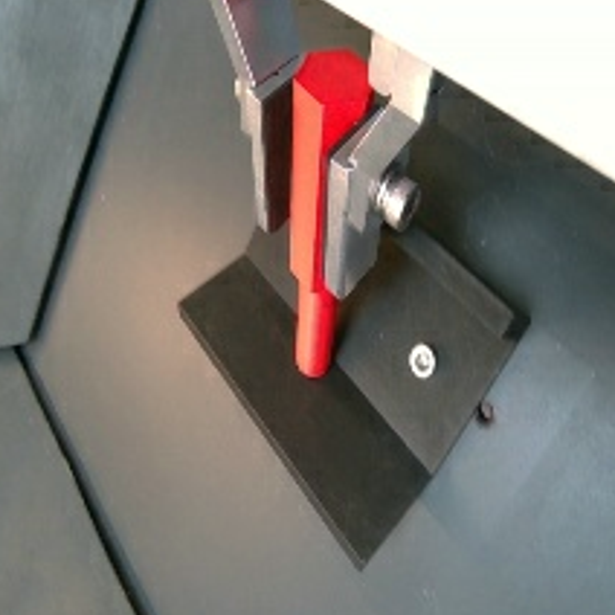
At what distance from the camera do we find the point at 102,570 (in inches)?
10.78

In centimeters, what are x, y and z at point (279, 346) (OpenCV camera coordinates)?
(-1.2, 1.3, 20.1)

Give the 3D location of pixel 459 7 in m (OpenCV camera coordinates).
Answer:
(0.021, -0.032, 0.065)

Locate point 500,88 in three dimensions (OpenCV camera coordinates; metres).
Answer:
(0.027, -0.023, 0.066)

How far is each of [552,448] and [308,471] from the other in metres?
0.088

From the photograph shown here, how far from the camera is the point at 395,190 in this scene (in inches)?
4.31

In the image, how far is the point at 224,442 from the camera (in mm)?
241

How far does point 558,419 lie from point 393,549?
7.7 cm

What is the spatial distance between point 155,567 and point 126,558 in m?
0.028

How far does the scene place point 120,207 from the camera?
29.3 cm

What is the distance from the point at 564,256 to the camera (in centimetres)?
16.3

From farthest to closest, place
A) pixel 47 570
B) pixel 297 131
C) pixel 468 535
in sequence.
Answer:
1. pixel 47 570
2. pixel 468 535
3. pixel 297 131

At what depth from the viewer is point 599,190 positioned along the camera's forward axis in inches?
6.26

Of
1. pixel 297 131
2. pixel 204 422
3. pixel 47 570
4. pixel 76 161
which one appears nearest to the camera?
pixel 297 131

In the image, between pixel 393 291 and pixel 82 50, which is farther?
pixel 82 50

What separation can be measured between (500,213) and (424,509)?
93 mm

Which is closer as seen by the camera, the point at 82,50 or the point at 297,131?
the point at 297,131

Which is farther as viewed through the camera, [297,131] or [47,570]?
[47,570]

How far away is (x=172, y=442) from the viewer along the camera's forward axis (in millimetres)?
261

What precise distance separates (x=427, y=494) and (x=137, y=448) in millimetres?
181

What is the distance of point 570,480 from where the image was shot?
0.159m

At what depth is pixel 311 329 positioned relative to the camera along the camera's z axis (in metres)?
0.178

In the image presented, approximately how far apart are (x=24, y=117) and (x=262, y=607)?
273mm
